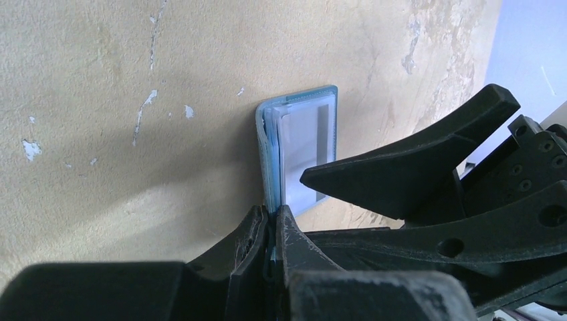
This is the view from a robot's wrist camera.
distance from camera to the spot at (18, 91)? around 11.1 centimetres
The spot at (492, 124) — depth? around 14.5 centimetres
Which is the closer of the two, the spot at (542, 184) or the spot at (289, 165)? the spot at (542, 184)
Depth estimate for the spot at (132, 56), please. around 13.5 centimetres
